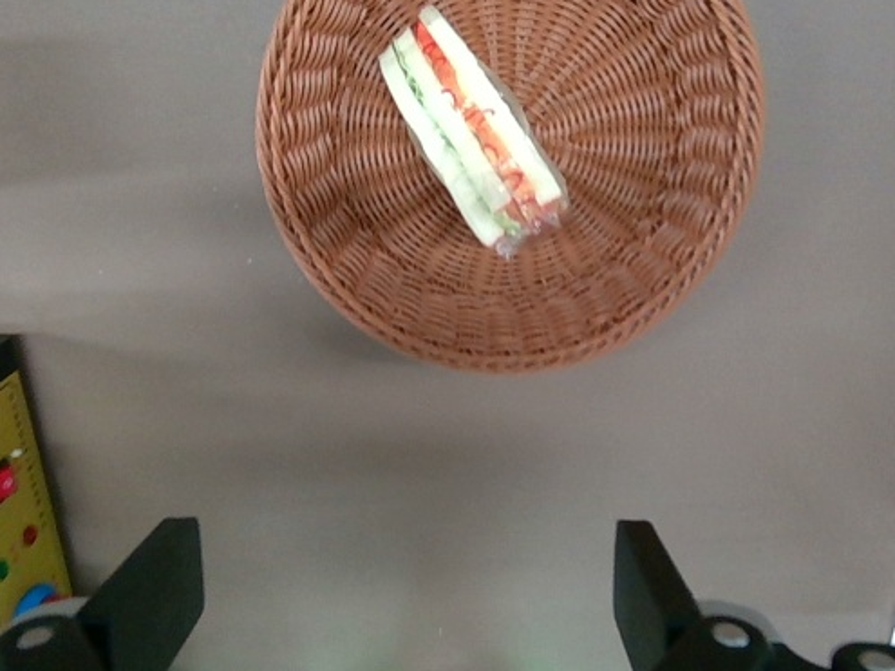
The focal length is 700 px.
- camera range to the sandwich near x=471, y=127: 36.3 cm
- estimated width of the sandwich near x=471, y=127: 5.5 cm
